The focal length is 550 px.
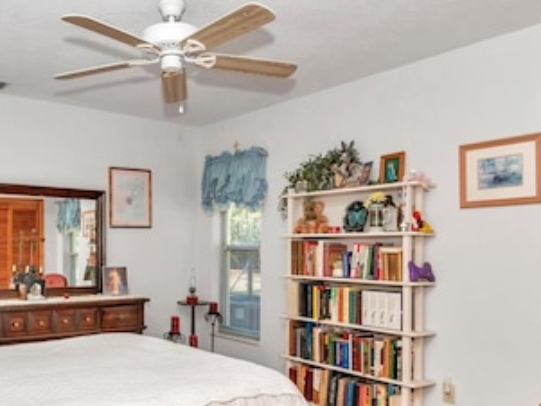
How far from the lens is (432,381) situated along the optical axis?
3794mm

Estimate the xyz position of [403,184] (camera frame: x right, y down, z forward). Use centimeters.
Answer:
(83, -11, 385)

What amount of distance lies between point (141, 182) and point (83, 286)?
113cm

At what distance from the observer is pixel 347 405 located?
4.01 m

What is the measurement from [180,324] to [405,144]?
260 centimetres

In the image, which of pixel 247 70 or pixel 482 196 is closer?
pixel 247 70

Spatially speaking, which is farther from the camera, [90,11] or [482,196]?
[482,196]

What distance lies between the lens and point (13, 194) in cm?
412

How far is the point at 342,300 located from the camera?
13.5 ft

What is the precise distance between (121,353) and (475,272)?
7.28 ft

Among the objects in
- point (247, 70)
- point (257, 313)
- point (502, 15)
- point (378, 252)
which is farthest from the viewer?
point (257, 313)

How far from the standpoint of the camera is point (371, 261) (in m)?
3.98

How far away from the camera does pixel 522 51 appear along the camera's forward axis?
11.7ft

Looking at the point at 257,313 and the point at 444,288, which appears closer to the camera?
the point at 444,288

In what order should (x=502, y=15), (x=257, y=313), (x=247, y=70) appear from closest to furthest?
(x=247, y=70) < (x=502, y=15) < (x=257, y=313)

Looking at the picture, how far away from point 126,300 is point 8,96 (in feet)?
6.27

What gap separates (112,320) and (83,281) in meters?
0.51

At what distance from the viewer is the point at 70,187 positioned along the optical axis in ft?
14.8

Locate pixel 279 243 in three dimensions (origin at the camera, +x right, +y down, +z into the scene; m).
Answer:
(0.05, 0.36, 4.88)

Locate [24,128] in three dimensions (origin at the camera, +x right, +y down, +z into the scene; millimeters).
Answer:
(-2003, -617, 4249)

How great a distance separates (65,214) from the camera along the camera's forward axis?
4.43m

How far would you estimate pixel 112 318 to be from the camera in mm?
4224

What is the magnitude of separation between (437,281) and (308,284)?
3.13 ft
